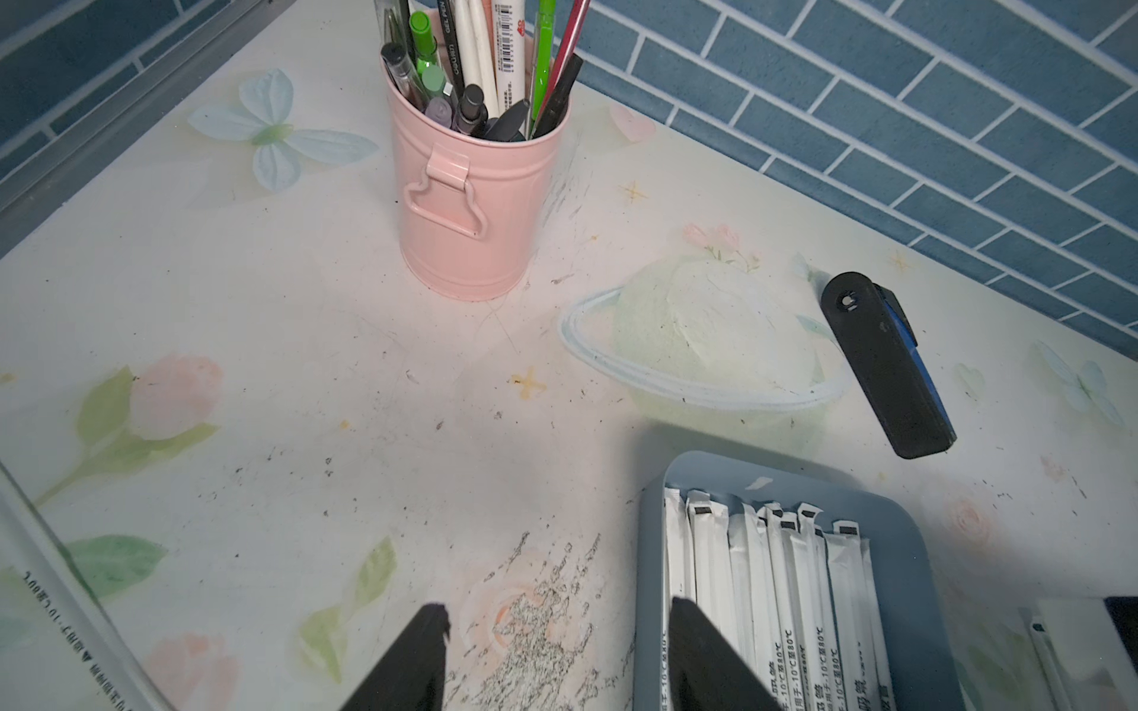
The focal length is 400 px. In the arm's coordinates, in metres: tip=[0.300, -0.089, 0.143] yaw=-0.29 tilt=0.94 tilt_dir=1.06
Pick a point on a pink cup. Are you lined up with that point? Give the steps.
Pink cup: at (472, 183)
Where the gripper would land if lowered straight down: (479, 592)
Gap right in the picture: about -0.031 m
Gap up in the picture: about 0.169 m
Picture right, in the arm's axes = (cos(yaw), sin(yaw)) = (cos(-0.29), sin(-0.29)) = (0.958, -0.286)
Picture up, in the arm's axes = (-sin(yaw), cos(yaw)) = (0.286, 0.958)
Move = gap right * picture right + gap up * picture up = -0.031 * (0.958, -0.286) + 0.169 * (0.286, 0.958) = (0.019, 0.171) m
Goal = tip + move = (0.300, -0.089) + (0.019, 0.171) = (0.319, 0.082) m
Length of the move = sqrt(0.019^2 + 0.171^2) = 0.172 m
Lined up (within 0.02 m)? 0.172 >= 0.02, so no
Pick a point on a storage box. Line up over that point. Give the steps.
Storage box: at (926, 687)
Where the gripper would land if lowered straight down: (479, 592)
Gap right in the picture: about 0.259 m
Gap up in the picture: about -0.048 m
Picture right, in the arm's axes = (cos(yaw), sin(yaw)) = (cos(-0.29), sin(-0.29)) = (0.958, -0.286)
Picture up, in the arm's axes = (-sin(yaw), cos(yaw)) = (0.286, 0.958)
Move = gap right * picture right + gap up * picture up = 0.259 * (0.958, -0.286) + (-0.048) * (0.286, 0.958) = (0.234, -0.120) m
Goal = tip + move = (0.300, -0.089) + (0.234, -0.120) = (0.534, -0.209) m
Length of the move = sqrt(0.234^2 + (-0.120)^2) = 0.263 m
Lined up before the move (within 0.02 m)? 0.263 >= 0.02, so no
